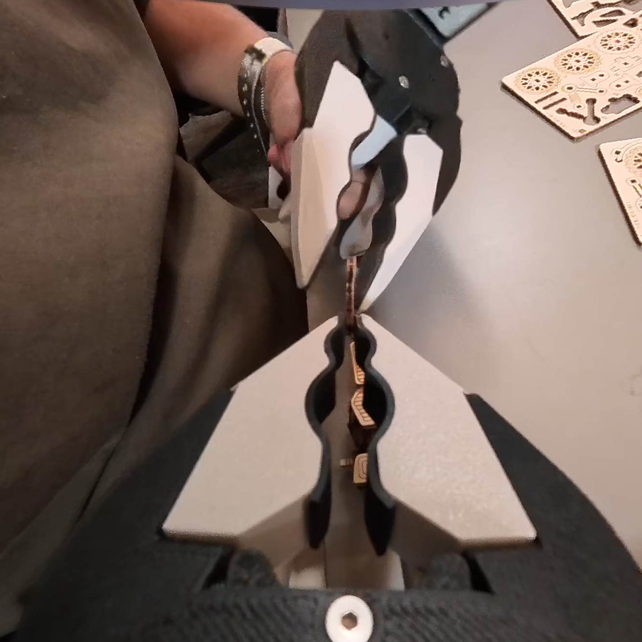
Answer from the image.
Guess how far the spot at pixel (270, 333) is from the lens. 10.1 inches.
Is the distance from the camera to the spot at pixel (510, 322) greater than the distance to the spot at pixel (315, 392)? Yes.
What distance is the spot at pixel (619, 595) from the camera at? 2.0 inches.
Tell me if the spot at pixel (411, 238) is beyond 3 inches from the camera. Yes.
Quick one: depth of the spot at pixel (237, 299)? 10.0 inches.
